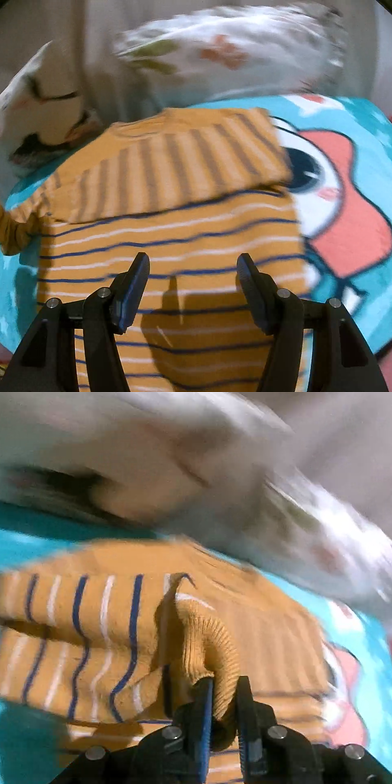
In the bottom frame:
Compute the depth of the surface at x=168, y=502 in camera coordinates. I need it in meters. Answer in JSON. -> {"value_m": 0.332}
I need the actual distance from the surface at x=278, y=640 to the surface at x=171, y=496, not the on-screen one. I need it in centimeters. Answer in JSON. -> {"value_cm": 26.4}
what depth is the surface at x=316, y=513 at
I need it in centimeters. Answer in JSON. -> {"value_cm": 35.6}
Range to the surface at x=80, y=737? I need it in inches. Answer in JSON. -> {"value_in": 7.8}
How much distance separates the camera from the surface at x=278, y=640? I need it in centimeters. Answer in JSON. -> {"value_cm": 36.6}
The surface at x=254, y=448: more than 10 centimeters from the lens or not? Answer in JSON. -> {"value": true}
